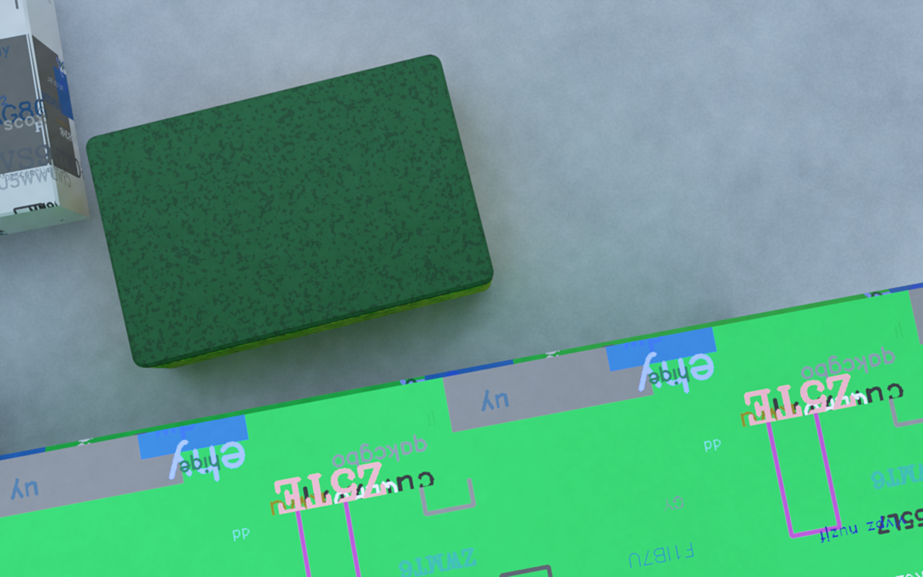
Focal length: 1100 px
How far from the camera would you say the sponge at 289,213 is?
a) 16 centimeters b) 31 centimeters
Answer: b) 31 centimeters
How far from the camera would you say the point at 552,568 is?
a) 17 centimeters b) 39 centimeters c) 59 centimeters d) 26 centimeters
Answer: a) 17 centimeters
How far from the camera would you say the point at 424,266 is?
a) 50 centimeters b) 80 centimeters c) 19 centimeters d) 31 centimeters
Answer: d) 31 centimeters
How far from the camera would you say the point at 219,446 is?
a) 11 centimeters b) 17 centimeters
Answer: b) 17 centimeters
